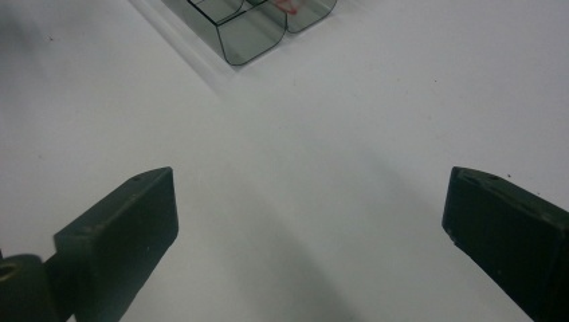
**Let me know whether the box at (251, 23) is farther from the camera than 50 centimetres.**
No

**Estimate depth: the spot at (224, 279). Measure in cm. Just the number.**
16.0

**Is the spot at (381, 74) less than 10 centimetres away from where the picture was taken?**
No

